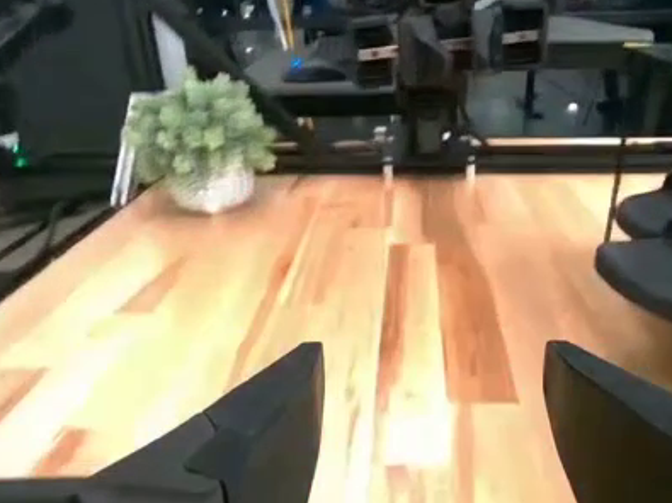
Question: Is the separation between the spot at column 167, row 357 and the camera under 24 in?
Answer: yes

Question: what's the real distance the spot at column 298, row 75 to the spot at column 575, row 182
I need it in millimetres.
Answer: Somewhere around 580 mm.

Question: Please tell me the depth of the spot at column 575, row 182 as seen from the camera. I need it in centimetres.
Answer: The camera is 66.6 cm from the spot at column 575, row 182.

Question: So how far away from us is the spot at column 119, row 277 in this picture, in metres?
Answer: Its depth is about 0.505 m.

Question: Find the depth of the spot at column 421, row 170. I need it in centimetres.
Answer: Somewhere near 73.2 cm.

